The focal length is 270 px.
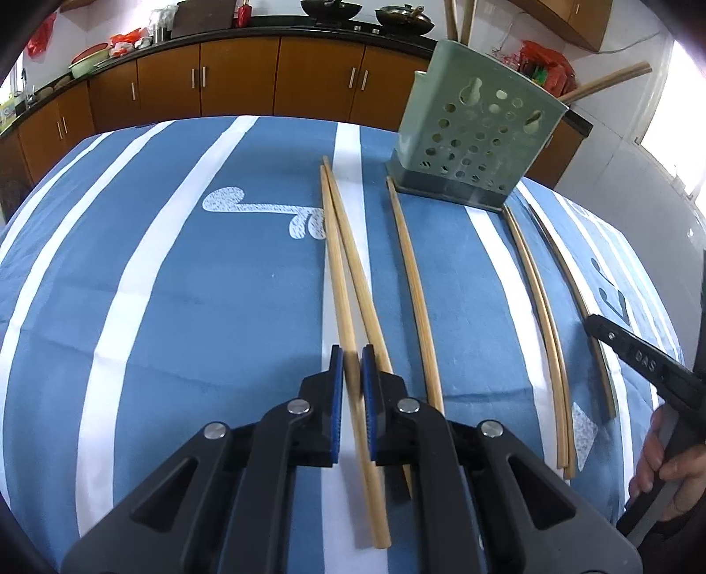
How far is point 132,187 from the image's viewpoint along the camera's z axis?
17.9cm

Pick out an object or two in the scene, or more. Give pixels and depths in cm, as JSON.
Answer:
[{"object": "blue striped tablecloth", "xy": [198, 287], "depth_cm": 13.9}, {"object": "green perforated holder", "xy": [476, 132], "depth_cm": 18.2}]

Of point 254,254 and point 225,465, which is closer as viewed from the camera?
point 225,465

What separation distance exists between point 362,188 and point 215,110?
4.304ft

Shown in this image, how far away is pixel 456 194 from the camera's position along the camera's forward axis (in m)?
0.24

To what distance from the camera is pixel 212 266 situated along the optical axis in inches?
5.86

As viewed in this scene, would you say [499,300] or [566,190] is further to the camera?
[566,190]

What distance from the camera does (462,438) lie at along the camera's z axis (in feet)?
0.23

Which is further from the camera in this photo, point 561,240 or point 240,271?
point 561,240

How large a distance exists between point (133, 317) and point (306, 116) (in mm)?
1335

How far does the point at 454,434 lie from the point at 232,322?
0.12m

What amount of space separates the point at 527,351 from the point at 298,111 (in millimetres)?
1367

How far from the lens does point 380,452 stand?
67mm

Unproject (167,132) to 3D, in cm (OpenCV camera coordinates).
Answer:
(-23.7, -19.9, 24.5)

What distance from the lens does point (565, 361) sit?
6.16 inches

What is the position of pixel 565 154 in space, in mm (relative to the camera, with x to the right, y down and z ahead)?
(1465, -919, 1253)

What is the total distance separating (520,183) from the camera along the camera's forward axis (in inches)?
13.31

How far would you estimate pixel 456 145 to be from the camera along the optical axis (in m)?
0.19
